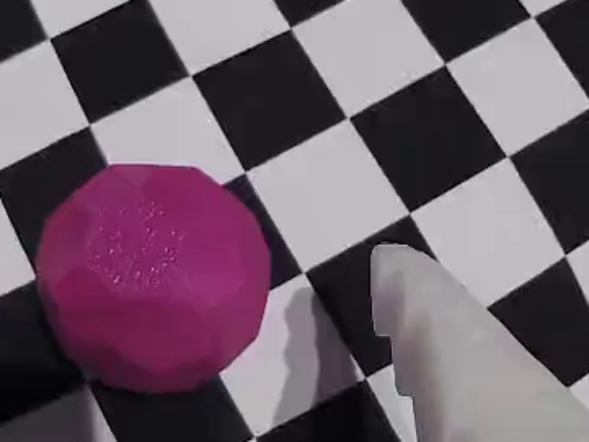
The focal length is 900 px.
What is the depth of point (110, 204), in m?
0.118
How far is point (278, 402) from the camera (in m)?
0.136
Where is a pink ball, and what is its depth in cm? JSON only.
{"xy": [155, 273], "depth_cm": 11.3}
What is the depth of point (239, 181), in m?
0.150
